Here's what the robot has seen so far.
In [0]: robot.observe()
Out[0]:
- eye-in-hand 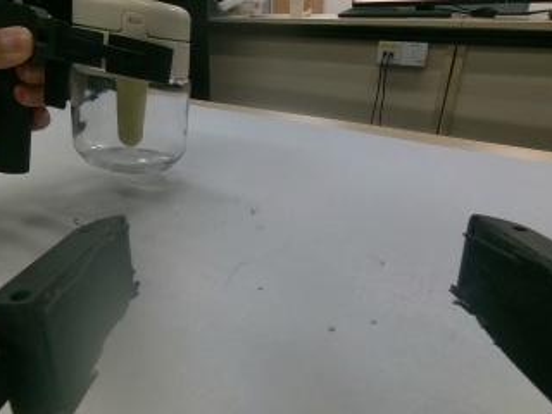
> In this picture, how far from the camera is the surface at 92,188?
12.6 inches.
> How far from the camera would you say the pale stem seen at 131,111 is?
10.1 inches.
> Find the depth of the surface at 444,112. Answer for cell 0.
54.8 inches.
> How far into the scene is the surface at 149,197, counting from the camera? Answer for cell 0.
12.0 inches.
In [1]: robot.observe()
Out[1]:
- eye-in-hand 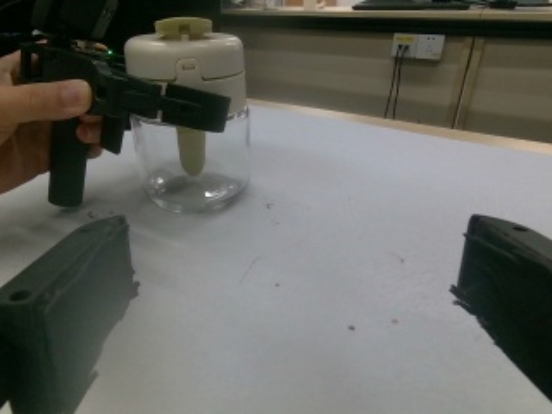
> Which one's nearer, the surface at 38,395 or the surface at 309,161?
The surface at 38,395.
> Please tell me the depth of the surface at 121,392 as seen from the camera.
5.9 inches.
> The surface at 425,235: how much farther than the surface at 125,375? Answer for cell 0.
3.9 inches.
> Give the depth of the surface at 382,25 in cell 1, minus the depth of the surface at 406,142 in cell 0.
37.0 inches.
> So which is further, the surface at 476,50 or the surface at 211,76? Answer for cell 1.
The surface at 476,50.
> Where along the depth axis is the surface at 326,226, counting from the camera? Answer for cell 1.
10.2 inches.
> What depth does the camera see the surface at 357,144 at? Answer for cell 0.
16.5 inches.
